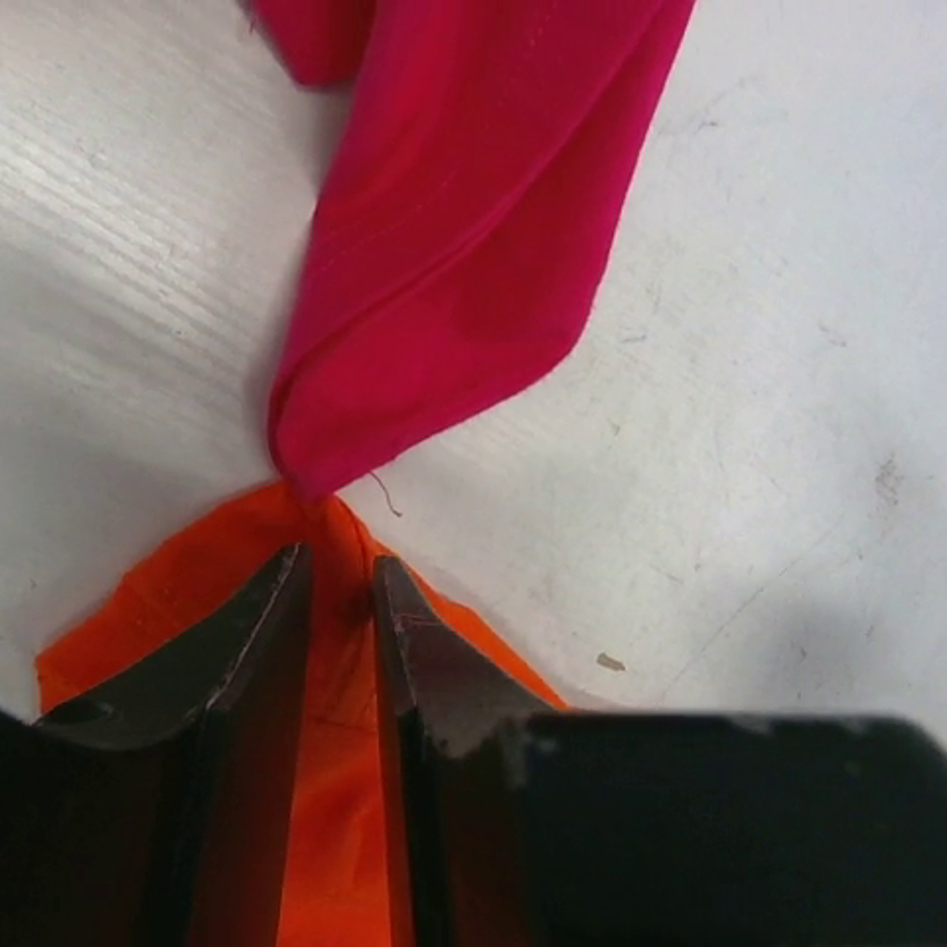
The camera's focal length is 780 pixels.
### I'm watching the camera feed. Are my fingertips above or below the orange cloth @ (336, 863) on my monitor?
above

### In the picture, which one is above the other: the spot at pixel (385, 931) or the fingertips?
the fingertips

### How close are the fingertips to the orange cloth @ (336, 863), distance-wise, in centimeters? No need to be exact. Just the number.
7

